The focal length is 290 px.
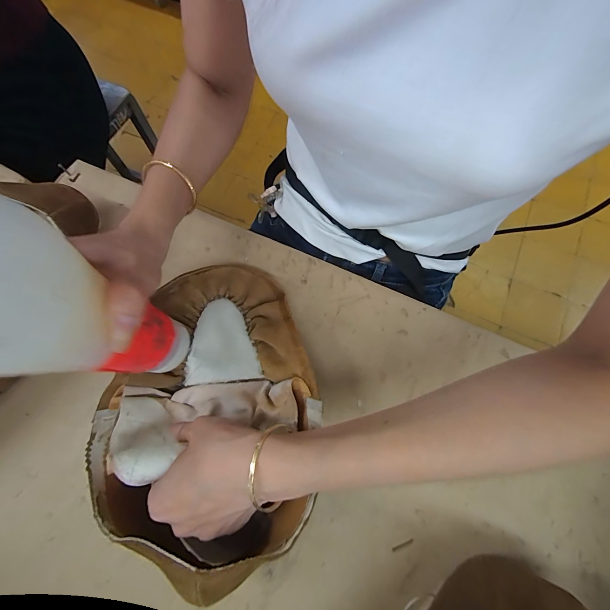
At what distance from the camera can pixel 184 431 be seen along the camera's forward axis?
0.780 feet

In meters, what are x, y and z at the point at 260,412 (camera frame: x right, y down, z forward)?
(-0.038, 0.093, 0.255)

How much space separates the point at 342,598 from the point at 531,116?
1.157 ft

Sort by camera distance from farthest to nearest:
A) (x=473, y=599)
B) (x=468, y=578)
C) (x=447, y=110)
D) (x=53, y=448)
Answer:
(x=53, y=448) > (x=468, y=578) > (x=473, y=599) > (x=447, y=110)

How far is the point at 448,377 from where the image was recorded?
29.4 centimetres

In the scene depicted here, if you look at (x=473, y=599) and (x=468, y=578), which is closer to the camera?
(x=473, y=599)

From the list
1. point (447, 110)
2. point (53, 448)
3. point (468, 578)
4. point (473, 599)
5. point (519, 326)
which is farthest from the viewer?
point (519, 326)

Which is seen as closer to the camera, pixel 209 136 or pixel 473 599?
pixel 473 599

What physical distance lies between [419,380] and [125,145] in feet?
4.068

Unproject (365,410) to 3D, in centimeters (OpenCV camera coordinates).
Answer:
(5.9, 10.1, 28.4)

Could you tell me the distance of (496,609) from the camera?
19.2 centimetres

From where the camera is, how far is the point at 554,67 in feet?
0.408

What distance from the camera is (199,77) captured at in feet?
0.951

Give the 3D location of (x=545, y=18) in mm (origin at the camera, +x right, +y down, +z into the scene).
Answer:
(96, -115, 117)

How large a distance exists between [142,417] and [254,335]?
115 mm

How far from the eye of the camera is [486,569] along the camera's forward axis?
0.231 m

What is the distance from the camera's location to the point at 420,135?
6.50 inches

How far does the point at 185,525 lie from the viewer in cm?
19.6

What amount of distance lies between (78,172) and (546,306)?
1.342m

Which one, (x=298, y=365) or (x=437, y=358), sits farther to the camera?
(x=437, y=358)

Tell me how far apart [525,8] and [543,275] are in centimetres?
126.2

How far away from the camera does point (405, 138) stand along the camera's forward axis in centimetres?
17.0

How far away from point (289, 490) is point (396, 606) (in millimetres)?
171
